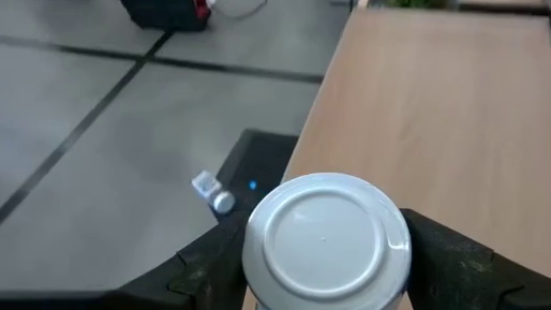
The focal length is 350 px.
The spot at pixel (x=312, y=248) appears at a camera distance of 8 cm.
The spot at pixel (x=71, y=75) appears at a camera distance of 233 cm.
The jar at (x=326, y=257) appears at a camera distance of 8 cm.
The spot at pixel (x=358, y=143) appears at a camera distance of 27 cm.
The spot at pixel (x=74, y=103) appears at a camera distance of 212 cm.
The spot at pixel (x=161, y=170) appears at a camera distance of 170 cm.
